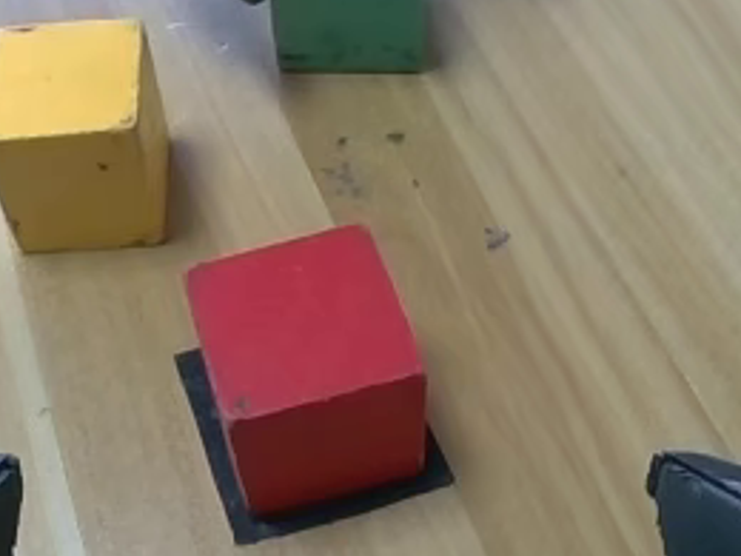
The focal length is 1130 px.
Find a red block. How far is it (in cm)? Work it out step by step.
Position in the image: (309, 366)
Edge pixels: (281, 244), (348, 495)
Apparent size = √((348 − 281)² + (495 − 244)²) = 260 px
Real size ≈ 5.6 cm
Depth = focal length × real size ÷ apparent size = 1130 × 5.6 ÷ 260 = 24.3 cm
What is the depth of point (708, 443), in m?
0.245
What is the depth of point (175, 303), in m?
0.283
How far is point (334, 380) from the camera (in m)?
0.220
